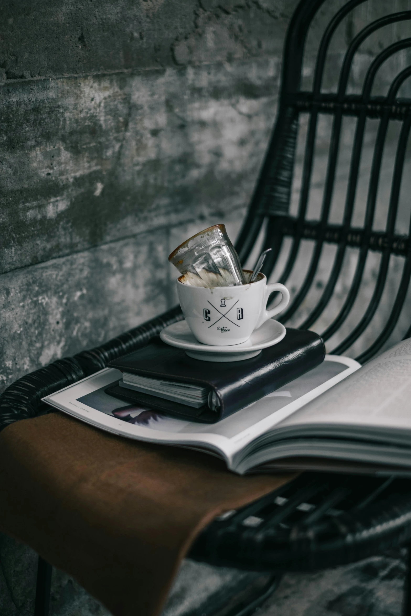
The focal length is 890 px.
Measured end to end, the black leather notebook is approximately 24.7 cm.
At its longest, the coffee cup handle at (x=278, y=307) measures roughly 6.1 cm.
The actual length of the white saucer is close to 13.8 cm.
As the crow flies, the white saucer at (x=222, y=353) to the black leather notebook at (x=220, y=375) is 5.0 cm.
